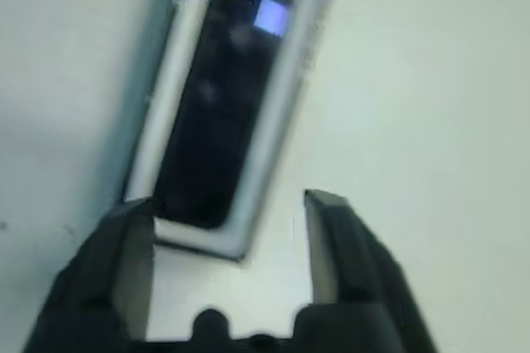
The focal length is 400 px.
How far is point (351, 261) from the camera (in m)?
0.079
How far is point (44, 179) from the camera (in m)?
0.135
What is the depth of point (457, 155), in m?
0.178
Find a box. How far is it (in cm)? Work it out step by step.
Position in the image: (297, 78)
Edges: (158, 67), (294, 109)
Size in pixels = √((294 - 158)² + (109 - 67)²) = 142 px
True size ≈ 4.6 cm
Depth = focal length · true size / size in pixels = 400 · 4.6 / 142 = 13.0 cm
